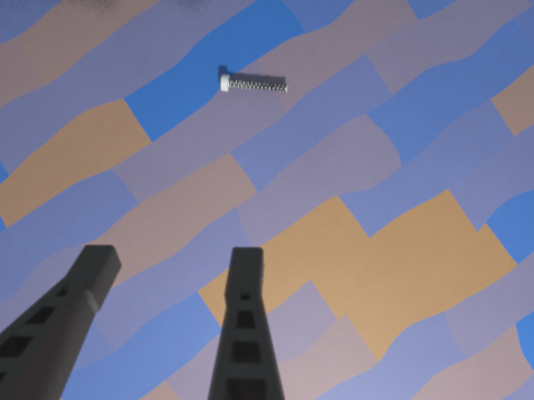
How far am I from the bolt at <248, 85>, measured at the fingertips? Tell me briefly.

The bolt at <248, 85> sits 5.6 inches from the gripper's fingertips.

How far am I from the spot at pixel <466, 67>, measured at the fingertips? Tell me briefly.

The spot at pixel <466, 67> sits 8.4 inches from the gripper's fingertips.

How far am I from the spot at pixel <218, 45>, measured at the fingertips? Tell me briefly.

The spot at pixel <218, 45> sits 6.4 inches from the gripper's fingertips.

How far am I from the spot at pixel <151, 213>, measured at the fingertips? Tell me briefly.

The spot at pixel <151, 213> sits 5.1 inches from the gripper's fingertips.

